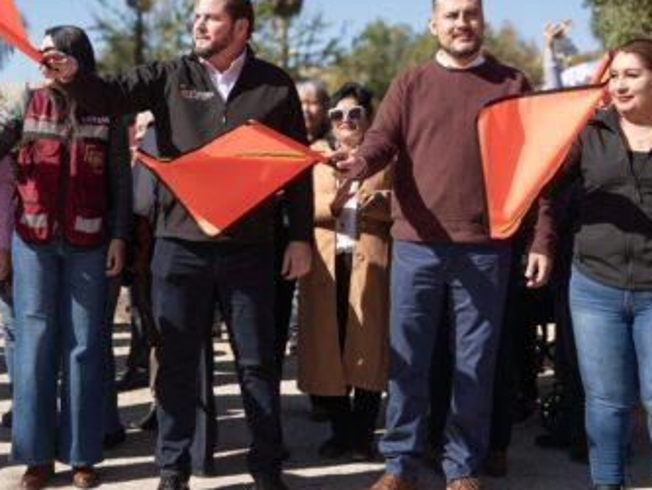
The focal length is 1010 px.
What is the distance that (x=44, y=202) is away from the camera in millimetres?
4498

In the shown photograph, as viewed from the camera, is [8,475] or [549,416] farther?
[549,416]

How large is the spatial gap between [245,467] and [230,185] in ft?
5.46

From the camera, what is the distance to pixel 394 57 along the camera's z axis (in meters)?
79.1

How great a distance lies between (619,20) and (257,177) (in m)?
16.2

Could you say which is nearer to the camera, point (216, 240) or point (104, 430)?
point (216, 240)

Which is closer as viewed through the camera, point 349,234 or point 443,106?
point 443,106

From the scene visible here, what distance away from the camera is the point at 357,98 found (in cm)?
568

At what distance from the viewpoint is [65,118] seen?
14.9ft

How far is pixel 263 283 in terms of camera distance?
4423 mm

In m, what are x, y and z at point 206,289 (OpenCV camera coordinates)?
(-0.52, 0.19, 4.40)

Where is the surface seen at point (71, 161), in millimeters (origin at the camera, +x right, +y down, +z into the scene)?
(-1166, -380, 4514)

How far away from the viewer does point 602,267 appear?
4.17 m

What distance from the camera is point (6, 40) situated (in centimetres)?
403

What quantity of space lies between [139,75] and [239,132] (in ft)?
1.83

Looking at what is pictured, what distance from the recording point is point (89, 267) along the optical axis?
459cm

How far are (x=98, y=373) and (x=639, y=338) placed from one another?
238 centimetres

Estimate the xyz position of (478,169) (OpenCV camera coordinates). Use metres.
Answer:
(0.65, -0.33, 4.39)

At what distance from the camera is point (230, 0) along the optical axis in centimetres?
425

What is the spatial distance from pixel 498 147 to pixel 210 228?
1215mm

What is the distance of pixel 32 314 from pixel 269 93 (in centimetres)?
150
